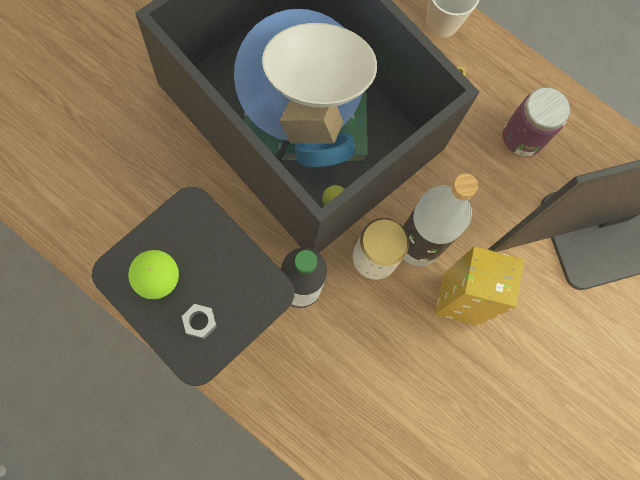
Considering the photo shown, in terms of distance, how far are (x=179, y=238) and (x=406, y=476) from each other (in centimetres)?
50.0

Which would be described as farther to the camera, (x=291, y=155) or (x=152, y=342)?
(x=291, y=155)

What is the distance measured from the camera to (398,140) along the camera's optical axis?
1247 millimetres

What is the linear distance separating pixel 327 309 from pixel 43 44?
66.2 cm

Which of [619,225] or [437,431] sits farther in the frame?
[619,225]

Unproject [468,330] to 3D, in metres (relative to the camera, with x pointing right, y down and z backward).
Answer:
(0.238, 0.145, -1.176)

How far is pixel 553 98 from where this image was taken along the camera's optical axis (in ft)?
3.780

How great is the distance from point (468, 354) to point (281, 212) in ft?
1.223

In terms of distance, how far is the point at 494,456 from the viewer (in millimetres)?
1129

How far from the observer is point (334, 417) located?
112.8cm

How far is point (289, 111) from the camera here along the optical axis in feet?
3.654

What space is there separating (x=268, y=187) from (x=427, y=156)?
27.2 centimetres

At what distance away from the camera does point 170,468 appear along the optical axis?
1770mm

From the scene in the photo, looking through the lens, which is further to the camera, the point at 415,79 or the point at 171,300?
the point at 415,79

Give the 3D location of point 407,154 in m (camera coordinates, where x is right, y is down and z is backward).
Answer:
(0.123, -0.120, -1.032)

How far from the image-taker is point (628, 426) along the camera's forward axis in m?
1.154

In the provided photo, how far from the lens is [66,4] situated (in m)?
1.273

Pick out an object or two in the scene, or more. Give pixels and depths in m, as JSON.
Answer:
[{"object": "bowl", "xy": [319, 64], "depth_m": 1.118}, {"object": "box", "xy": [480, 286], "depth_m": 1.000}]
